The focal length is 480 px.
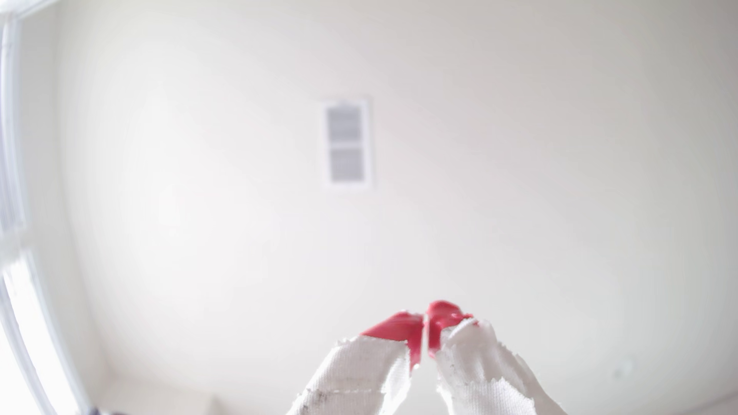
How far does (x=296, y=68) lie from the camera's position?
1.414 m

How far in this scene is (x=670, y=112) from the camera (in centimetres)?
132.8

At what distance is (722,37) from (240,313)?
217.9 cm

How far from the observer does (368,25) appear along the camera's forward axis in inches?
53.20

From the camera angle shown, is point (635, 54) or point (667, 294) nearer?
point (635, 54)

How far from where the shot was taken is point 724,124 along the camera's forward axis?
130.3 centimetres

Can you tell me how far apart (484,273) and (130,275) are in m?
1.429

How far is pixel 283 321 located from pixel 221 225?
43.0 cm

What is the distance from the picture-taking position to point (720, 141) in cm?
132.8

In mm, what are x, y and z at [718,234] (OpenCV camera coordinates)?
(1332, 71, 1445)

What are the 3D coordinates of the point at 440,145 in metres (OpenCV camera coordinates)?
(0.163, -0.223, 1.460)

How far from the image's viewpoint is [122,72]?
4.740 feet

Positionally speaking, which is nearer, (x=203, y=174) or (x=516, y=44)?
(x=516, y=44)

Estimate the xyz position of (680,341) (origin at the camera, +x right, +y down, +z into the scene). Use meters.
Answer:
(1.266, 0.539, 1.604)

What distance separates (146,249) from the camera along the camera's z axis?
1.681 meters

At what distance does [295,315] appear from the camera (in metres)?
1.703

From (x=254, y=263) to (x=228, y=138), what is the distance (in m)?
0.458

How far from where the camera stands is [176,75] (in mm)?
1443

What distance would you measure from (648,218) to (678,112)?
0.407 metres

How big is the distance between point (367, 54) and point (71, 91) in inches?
49.83
